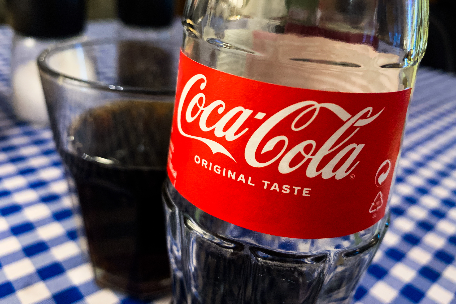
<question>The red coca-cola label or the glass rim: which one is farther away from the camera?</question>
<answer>The glass rim</answer>
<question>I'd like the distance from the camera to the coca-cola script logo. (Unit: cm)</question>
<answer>15.2 cm</answer>
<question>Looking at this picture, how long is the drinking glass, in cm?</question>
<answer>9.4 cm</answer>
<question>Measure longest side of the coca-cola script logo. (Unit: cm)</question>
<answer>6.0 cm</answer>
